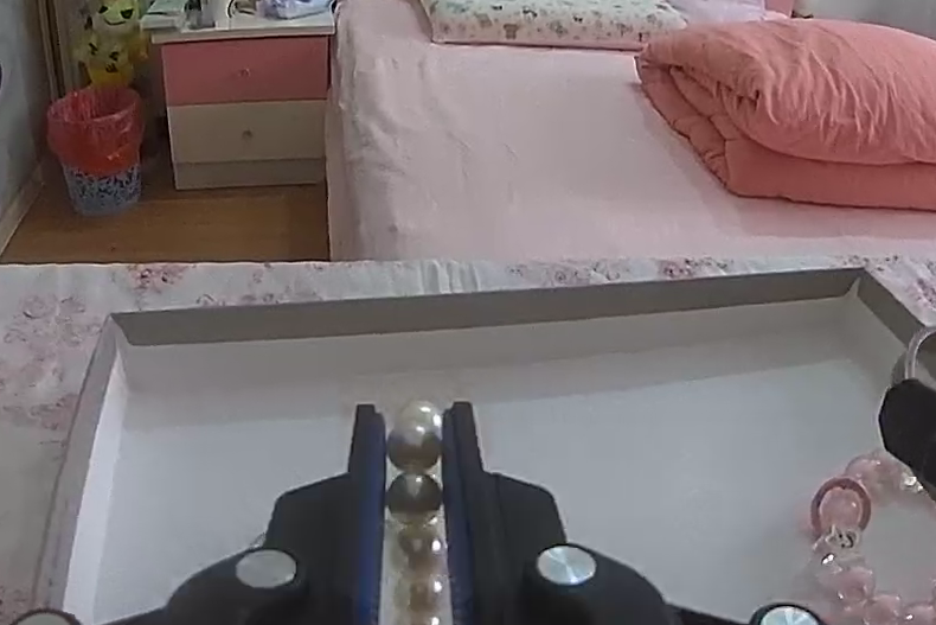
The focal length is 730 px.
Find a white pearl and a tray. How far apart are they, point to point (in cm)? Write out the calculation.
White pearl: pixel (418, 426), depth ≈ 12.4 cm
Tray: pixel (683, 415), depth ≈ 25.4 cm
Offset across the image ≈ 10.5 cm
Depth offset = 25.4 − 12.4 = 13.0 cm
Total distance = √(offset across the image² + depth offset²) = √(10.5² + 13.0²) = 16.7 cm
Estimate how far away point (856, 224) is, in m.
1.042
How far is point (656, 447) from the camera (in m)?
0.242
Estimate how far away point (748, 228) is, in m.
1.016
